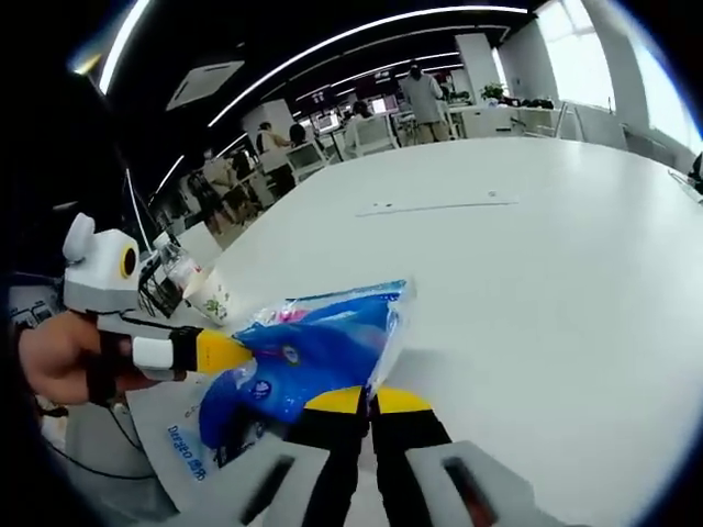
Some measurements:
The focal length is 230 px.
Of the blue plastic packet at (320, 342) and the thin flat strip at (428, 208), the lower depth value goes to the blue plastic packet.
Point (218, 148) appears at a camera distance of 373.2 centimetres.
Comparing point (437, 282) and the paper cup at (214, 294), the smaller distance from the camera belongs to point (437, 282).
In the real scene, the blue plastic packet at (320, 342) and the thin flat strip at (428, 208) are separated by 33.1 centimetres, point to point.
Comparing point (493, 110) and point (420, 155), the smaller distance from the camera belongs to point (420, 155).
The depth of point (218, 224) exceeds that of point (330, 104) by 110.7 centimetres.
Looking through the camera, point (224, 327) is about 32.3 centimetres away.
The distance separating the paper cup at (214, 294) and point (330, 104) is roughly 354.8 centimetres.
